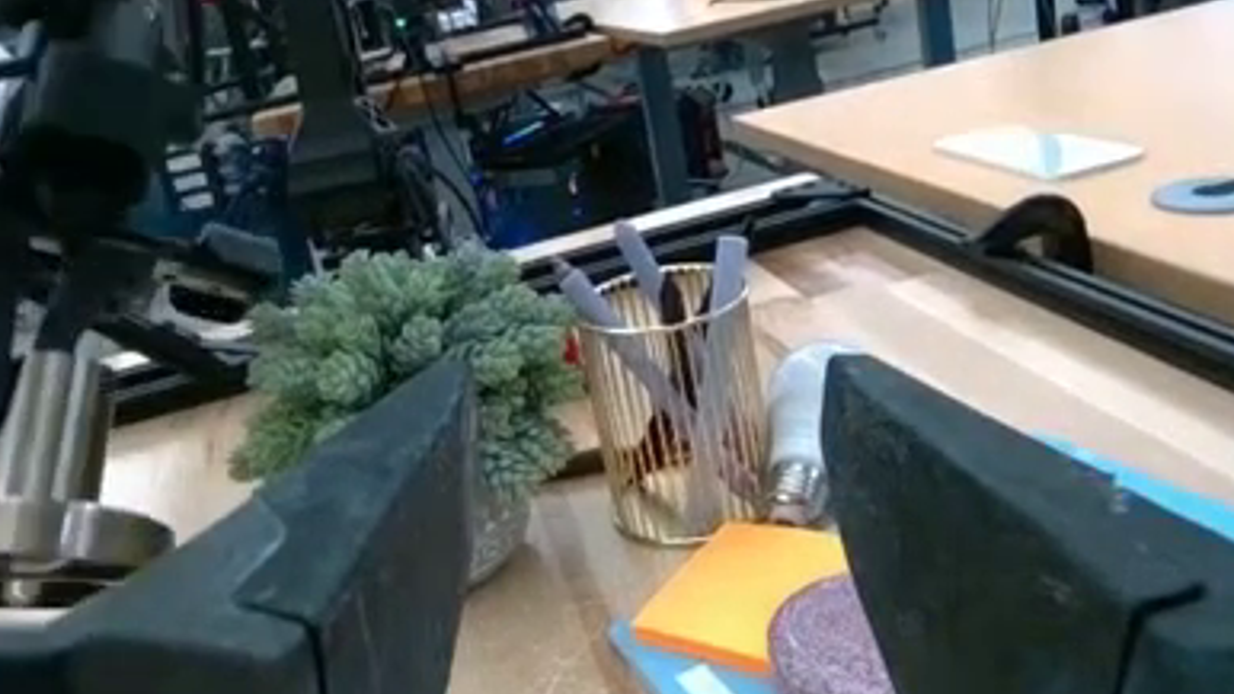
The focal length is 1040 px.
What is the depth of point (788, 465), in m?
0.45
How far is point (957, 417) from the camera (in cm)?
9.0
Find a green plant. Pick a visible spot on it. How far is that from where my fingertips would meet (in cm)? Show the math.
Where the fingertips would meet: pixel (657, 428), depth: about 10.9 cm
Green plant: pixel (401, 311), depth: about 46.4 cm
Forward = object depth - fingertip depth = 46.4 - 10.9 = 35.5 cm
Right of the fingertips: about -8.0 cm
Down from the fingertips: about 0.8 cm
Total distance = sqrt(forward^2 + right^2 + down^2) = sqrt(35.5^2 + (-8.0)^2 + 0.8^2) = 36.4 cm
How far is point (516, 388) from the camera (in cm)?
45.7
